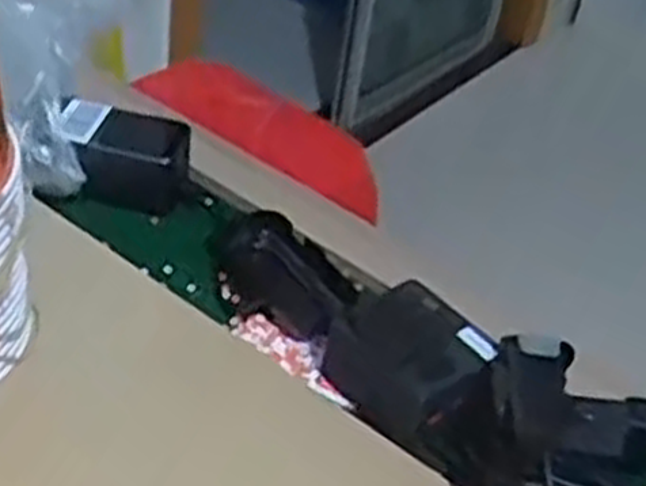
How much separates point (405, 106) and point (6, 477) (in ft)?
6.43

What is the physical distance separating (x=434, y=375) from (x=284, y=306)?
0.13 m

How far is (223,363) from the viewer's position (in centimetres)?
63.5

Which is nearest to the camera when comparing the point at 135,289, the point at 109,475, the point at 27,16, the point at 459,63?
the point at 109,475

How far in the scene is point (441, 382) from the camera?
0.60 meters

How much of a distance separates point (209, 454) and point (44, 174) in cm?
27.1

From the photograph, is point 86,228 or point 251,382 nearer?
point 251,382

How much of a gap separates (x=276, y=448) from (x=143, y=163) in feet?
0.83

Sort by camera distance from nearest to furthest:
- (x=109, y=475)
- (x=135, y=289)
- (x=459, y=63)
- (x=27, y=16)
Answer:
1. (x=109, y=475)
2. (x=135, y=289)
3. (x=27, y=16)
4. (x=459, y=63)

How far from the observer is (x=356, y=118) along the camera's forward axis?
246.6 centimetres

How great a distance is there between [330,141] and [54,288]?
1.790 feet

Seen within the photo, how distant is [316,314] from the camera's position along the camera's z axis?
666 mm

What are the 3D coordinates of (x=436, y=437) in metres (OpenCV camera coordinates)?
(0.061, 0.106, 0.599)

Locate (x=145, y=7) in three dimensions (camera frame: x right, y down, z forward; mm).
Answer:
(-263, -350, 1594)

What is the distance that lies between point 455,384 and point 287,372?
10.3cm

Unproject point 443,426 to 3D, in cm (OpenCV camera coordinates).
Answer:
(6.4, 9.9, 59.4)

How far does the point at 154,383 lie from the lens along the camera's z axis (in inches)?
24.13

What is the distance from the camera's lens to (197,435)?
578 millimetres

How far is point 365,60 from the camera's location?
90.54 inches

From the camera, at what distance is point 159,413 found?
23.25 inches

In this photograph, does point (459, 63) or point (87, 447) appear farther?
point (459, 63)

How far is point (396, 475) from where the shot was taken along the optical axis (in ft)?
1.97
